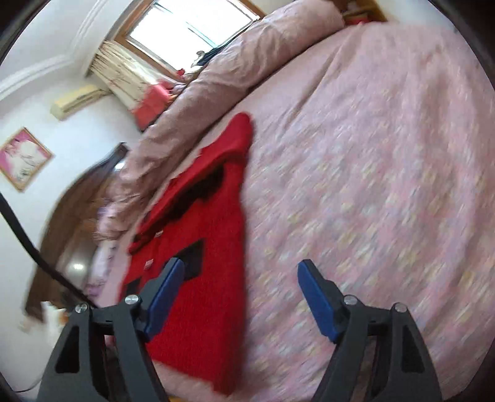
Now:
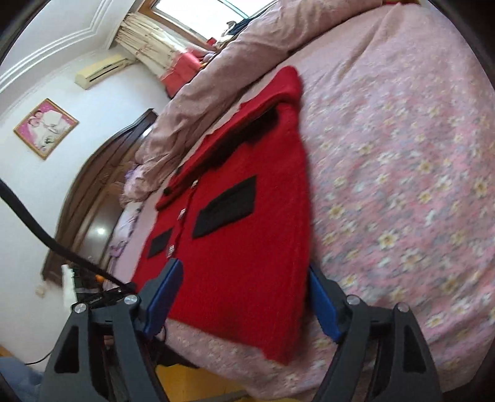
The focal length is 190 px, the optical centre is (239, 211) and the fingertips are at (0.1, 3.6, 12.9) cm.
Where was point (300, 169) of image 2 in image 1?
[239, 235]
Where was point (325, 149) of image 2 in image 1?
[262, 214]
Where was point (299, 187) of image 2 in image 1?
[237, 253]
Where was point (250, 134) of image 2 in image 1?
[203, 190]
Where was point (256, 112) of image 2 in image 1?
[206, 170]
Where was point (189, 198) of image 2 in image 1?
[154, 249]
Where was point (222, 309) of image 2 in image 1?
[181, 352]
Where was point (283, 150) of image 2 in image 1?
[227, 212]
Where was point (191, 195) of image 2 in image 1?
[155, 246]
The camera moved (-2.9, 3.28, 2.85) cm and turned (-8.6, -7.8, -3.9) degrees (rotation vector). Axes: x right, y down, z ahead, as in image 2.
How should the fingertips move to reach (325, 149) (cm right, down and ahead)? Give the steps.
In image 1: (262, 214)
Lens distortion: too large to triangulate
Estimated depth: about 14.5 cm
Right of the camera: about 7.5 cm
Down from the camera: about -5.3 cm
Offset = (right, down, depth) - fingertips = (7.5, -5.3, 14.5) - (0.1, 3.6, 12.9) = (7.4, -8.9, 1.6) cm
Would closing now pinch that exact spot? no
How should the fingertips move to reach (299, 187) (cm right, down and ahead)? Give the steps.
In image 1: (237, 253)
Lens distortion: too large to triangulate
Estimated depth: about 13.7 cm
Right of the camera: about 4.5 cm
Down from the camera: about -1.8 cm
Offset = (right, down, depth) - fingertips = (4.5, -1.8, 13.7) - (0.1, 3.6, 12.9) = (4.4, -5.4, 0.8) cm
Would closing now pinch that exact spot? no
